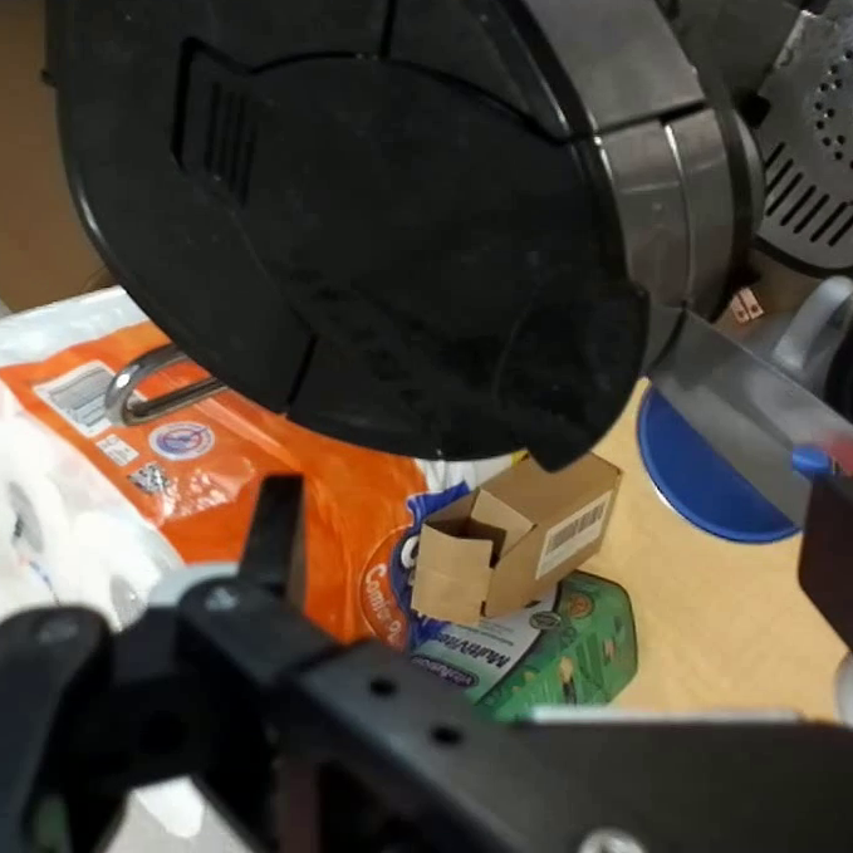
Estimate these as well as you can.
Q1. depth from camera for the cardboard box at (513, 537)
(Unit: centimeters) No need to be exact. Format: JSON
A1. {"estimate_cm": 53}

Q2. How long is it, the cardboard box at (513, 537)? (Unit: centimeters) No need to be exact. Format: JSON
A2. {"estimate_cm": 15}

